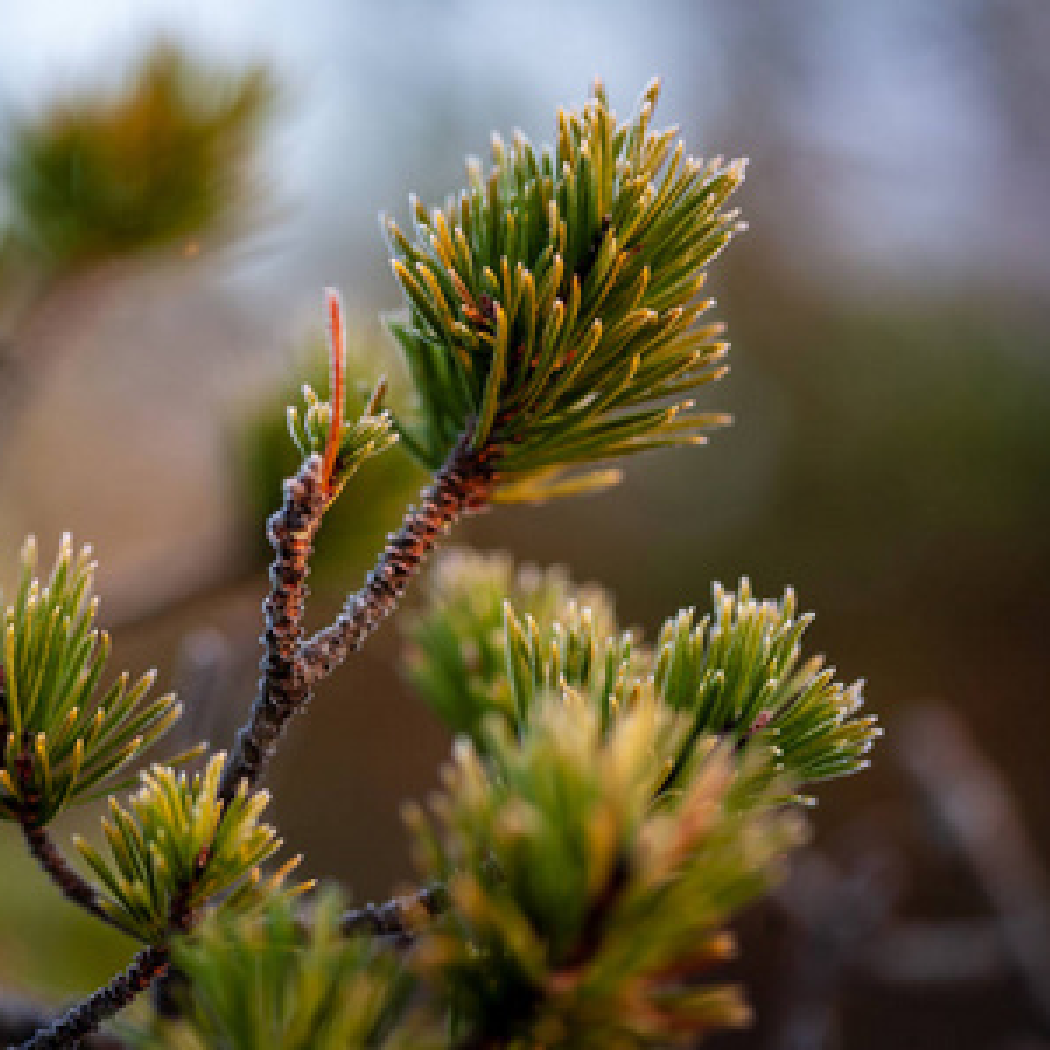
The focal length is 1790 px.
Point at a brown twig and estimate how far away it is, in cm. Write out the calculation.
Position in the image: (281, 628)
Edge pixels: (253, 785), (313, 456)
Size in pixels = sqrt((313 - 253)^2 + (785 - 456)^2) = 334 px
Physical size ≈ 5.5 cm
Depth = focal length * physical size / size in pixels = 1790 * 5.5 / 334 = 29.5 cm
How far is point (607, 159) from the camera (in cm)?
31.1
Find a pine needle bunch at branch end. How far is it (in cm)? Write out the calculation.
Position in the image: (565, 302)
Edge pixels: (495, 495), (656, 85)
Size in pixels = sqrt((656 - 495)^2 + (495 - 85)^2) = 440 px
Physical size ≈ 7.8 cm
Depth = focal length * physical size / size in pixels = 1790 * 7.8 / 440 = 31.7 cm
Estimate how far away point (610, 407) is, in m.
0.327
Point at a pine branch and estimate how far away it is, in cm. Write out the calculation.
Position in the image: (404, 558)
Edge pixels: (309, 680), (488, 453)
Size in pixels = sqrt((488 - 309)^2 + (680 - 453)^2) = 289 px
Physical size ≈ 5.1 cm
Depth = focal length * physical size / size in pixels = 1790 * 5.1 / 289 = 31.6 cm
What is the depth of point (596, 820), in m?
0.242
